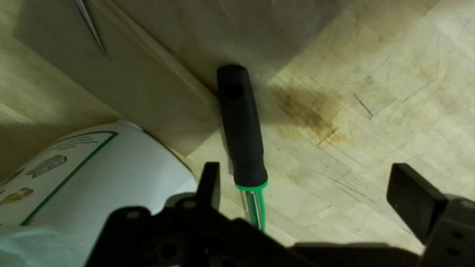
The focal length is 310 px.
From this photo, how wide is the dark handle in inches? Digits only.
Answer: 1.1
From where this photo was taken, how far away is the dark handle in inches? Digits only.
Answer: 8.9
